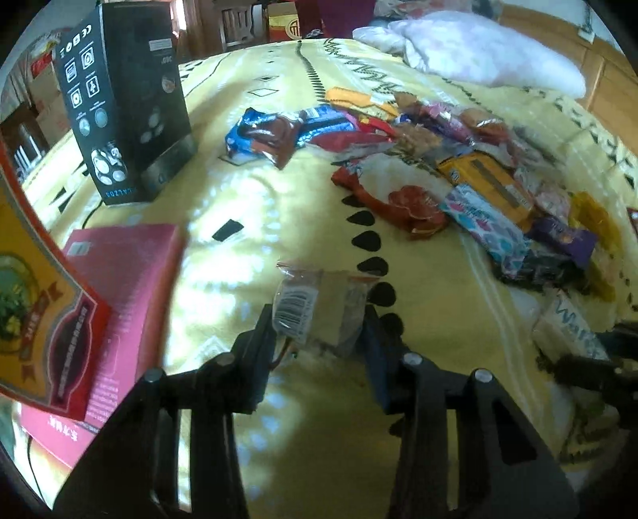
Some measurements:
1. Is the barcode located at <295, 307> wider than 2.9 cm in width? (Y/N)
N
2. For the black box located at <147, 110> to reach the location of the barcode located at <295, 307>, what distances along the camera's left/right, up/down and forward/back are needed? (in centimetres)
13.3 cm right, 14.2 cm down, 4.2 cm back
